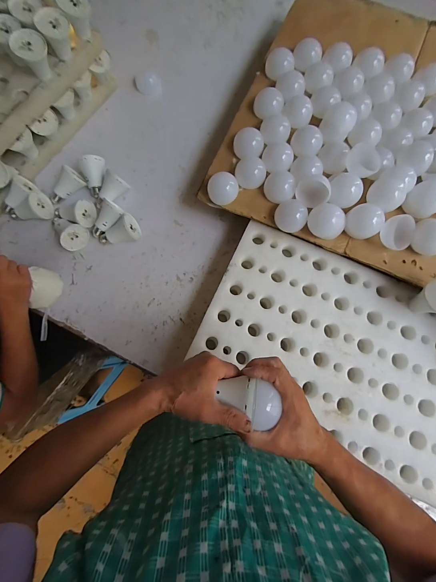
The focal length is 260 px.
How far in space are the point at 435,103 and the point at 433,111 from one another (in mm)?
17

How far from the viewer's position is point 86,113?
727mm

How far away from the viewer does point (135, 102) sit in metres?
0.74

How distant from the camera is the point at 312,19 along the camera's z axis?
66.8 cm

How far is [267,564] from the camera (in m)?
0.20

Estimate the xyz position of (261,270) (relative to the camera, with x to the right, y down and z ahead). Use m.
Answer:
(0.093, -0.043, 0.559)

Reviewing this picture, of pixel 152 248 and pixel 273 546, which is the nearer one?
pixel 273 546

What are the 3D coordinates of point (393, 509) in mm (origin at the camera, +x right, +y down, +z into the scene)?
(205, 255, 307)

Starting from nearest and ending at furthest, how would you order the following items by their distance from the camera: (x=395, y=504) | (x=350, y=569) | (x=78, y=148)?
(x=350, y=569)
(x=395, y=504)
(x=78, y=148)

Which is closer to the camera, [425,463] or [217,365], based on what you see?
[217,365]

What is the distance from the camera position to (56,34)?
56.5cm

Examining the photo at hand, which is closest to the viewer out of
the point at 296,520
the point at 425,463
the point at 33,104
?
the point at 296,520

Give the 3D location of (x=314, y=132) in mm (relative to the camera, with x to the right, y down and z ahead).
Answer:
(205, -337, 558)

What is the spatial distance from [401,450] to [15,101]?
1.09m

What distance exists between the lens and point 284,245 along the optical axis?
56.7 centimetres

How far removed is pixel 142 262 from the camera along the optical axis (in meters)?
0.64

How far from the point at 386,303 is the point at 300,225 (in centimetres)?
24.1

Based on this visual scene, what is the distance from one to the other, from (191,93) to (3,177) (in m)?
0.54

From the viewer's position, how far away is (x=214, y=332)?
528mm

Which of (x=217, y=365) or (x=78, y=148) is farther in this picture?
(x=78, y=148)

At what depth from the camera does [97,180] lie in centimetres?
66.3

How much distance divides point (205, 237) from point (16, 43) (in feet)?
1.77

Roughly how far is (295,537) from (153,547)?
0.396 feet
